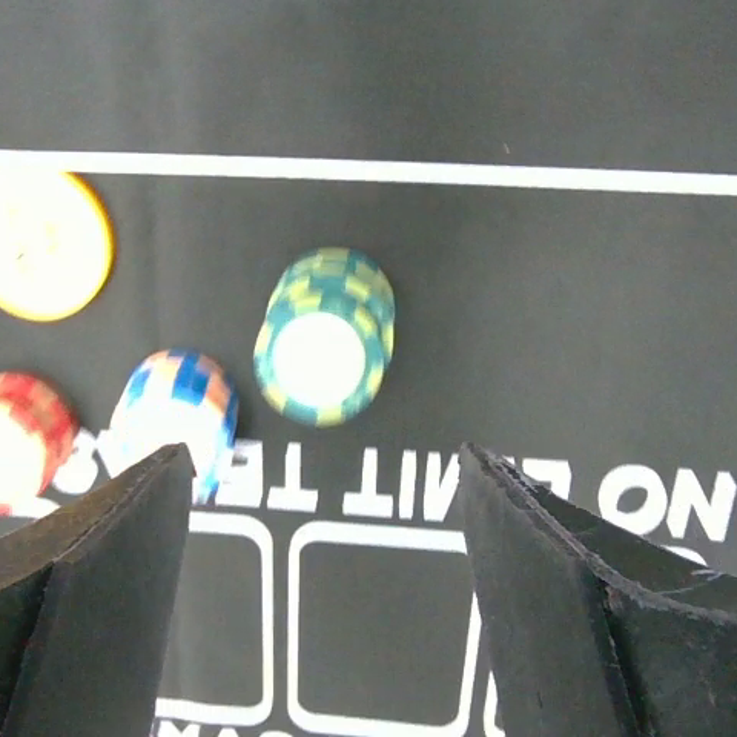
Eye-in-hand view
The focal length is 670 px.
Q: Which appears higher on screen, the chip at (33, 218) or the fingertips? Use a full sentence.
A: The chip at (33, 218) is higher in the image.
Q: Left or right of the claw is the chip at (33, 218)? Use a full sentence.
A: The side of the gripper that the chip at (33, 218) is on is the left.
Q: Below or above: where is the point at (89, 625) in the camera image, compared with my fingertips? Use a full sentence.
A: In the camera image, the point at (89, 625) is below the fingertips.
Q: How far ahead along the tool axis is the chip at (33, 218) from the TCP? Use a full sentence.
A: In the pointing direction, the distance still to close between the jaws and the chip at (33, 218) is 10.0 centimetres.
